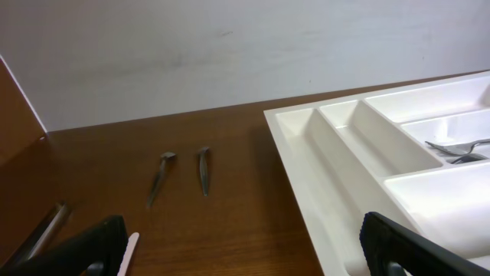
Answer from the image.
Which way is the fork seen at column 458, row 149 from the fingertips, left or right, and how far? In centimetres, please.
Something like 30.9 cm right.
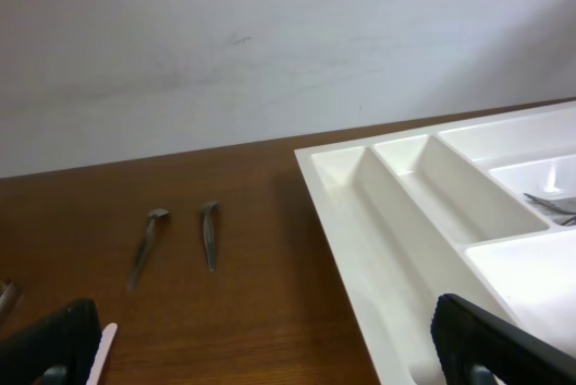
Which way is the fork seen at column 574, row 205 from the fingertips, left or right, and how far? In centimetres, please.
Something like 31.2 cm right.
